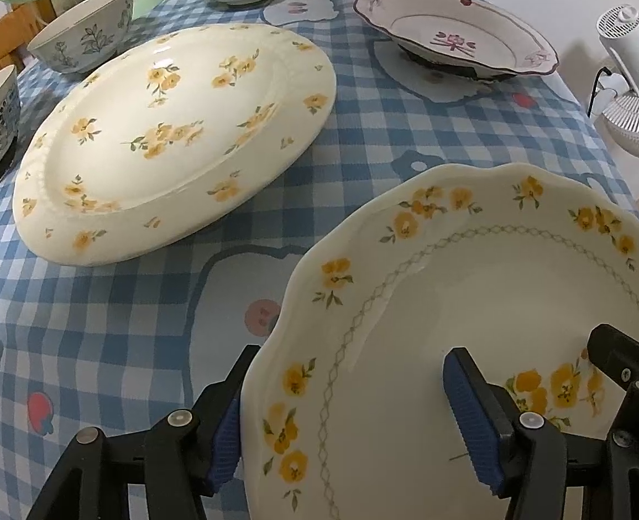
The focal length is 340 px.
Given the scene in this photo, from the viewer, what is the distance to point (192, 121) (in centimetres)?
18.9

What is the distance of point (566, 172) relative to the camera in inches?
6.76

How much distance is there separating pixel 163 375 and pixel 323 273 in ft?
0.271

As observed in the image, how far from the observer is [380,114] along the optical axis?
0.635ft

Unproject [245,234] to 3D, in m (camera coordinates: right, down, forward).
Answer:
(-0.035, -0.012, 0.156)

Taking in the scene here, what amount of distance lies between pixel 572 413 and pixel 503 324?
0.054 meters

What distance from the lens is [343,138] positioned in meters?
0.184

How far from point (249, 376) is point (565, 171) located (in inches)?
8.49

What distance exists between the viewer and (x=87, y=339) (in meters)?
0.134

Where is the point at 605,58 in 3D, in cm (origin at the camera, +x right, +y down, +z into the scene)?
(60.1, -44.8, 43.7)

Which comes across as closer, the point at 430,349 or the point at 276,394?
the point at 276,394

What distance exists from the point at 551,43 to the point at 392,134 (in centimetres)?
60.6

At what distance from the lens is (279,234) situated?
0.511 ft

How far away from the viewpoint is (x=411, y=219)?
0.124m

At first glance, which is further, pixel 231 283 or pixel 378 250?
pixel 231 283

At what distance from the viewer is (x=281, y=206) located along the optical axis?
0.163 metres

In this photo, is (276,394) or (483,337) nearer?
(276,394)

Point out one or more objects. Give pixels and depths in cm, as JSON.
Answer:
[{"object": "blue checked cloth", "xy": [93, 319], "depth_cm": 13.9}, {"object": "large cream flowered plate", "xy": [175, 125], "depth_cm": 18.8}, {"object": "cream scalloped plate", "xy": [491, 275], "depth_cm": 13.0}, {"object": "pink-patterned plate", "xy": [456, 31], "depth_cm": 24.9}]
